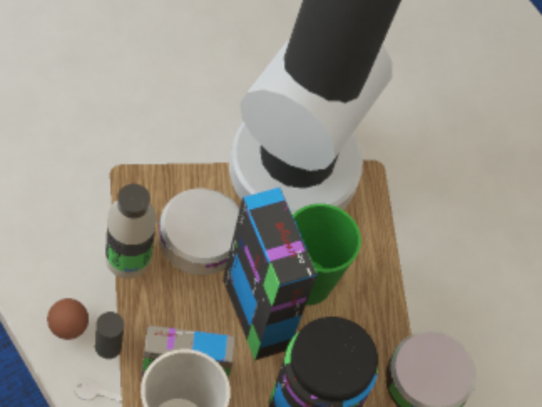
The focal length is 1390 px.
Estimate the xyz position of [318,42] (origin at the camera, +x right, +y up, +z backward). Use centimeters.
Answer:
(4.1, 14.0, -121.6)

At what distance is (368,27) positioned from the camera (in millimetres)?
1183

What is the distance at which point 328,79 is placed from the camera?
1.253m

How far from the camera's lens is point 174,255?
1.381m

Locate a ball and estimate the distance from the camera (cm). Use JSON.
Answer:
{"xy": [67, 319], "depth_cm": 132.1}

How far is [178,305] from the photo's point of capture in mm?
1384

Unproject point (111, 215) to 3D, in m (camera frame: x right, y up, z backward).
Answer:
(-0.151, -0.011, -1.317)

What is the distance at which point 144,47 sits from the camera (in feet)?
5.014

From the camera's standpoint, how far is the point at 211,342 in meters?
1.295

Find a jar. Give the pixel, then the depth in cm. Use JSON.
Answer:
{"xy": [323, 384], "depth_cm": 120.9}

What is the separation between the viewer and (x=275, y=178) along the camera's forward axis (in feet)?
4.681

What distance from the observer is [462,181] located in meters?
1.499
